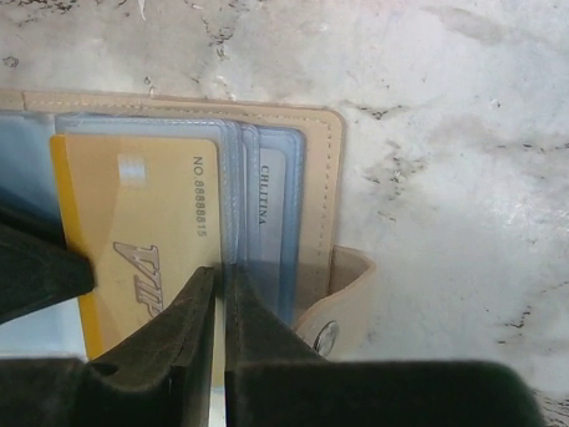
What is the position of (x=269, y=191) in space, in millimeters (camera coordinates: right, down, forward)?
(-5, -7, 144)

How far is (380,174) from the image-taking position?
140 mm

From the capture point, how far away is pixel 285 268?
0.152 metres

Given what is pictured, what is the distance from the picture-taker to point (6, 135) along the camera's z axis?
0.154 metres

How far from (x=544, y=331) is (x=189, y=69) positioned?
0.417ft

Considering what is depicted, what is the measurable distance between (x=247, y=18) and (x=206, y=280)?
2.84 inches

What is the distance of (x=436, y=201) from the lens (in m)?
0.139

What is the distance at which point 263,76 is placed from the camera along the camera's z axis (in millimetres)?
138

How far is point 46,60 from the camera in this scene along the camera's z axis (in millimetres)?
149

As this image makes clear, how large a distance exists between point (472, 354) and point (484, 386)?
130 millimetres

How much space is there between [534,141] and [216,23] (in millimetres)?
90

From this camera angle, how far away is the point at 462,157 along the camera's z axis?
0.134 metres

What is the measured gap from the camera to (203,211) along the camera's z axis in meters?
0.144

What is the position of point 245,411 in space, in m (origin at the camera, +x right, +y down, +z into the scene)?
(-0.003, 0.013, 0.033)

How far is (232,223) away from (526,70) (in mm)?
87

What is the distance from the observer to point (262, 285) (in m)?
0.154

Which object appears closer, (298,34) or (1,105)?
(298,34)

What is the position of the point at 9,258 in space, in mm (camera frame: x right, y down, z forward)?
(-84, 14, 141)

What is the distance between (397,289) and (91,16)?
0.405 feet

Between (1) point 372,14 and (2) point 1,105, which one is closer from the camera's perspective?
(1) point 372,14
